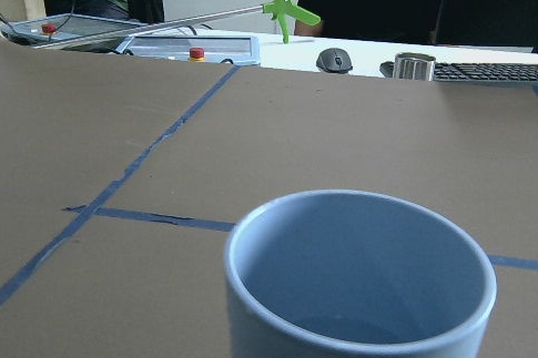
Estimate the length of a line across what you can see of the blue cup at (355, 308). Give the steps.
Real size: about 7.0 cm
Opposite edges: (227, 308), (491, 308)
Apparent size = 491 - 227 = 264 px
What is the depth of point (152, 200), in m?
0.38
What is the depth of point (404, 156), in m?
0.47
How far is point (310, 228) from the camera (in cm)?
18.7
